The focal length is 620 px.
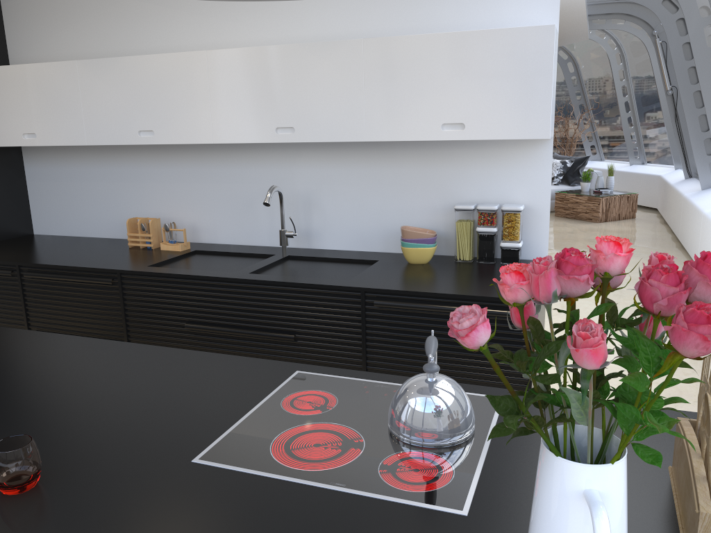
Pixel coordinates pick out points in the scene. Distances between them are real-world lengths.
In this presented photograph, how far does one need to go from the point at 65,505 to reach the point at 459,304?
188cm

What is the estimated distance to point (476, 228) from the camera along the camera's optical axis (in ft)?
10.9

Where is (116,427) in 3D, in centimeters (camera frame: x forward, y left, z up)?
(160, 62, -42)

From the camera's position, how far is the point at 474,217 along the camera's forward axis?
3.37m

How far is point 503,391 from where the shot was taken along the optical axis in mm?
1761

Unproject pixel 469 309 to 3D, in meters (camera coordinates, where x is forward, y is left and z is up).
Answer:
(0.80, -0.15, -0.06)

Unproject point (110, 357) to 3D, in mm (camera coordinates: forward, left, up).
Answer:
(2099, 837, -309)

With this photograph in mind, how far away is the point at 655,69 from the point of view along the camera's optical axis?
10.2 meters

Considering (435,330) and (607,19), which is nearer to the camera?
(435,330)

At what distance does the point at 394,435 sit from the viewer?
152 cm

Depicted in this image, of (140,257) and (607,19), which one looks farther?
(607,19)

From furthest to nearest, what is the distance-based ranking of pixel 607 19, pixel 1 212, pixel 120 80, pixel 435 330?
pixel 607 19
pixel 1 212
pixel 120 80
pixel 435 330

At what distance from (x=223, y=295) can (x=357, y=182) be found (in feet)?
3.49

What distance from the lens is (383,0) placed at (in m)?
3.39

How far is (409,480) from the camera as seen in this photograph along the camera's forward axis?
4.35 ft

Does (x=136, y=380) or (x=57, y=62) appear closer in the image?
(x=136, y=380)

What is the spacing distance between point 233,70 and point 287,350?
5.17ft

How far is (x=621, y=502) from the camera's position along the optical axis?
2.87 ft

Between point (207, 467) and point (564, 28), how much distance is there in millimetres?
9216

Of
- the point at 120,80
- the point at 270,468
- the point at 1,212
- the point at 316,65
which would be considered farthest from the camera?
the point at 1,212

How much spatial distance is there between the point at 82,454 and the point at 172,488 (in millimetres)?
300

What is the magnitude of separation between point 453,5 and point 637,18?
7003 mm

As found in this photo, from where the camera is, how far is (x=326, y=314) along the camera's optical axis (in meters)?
3.03
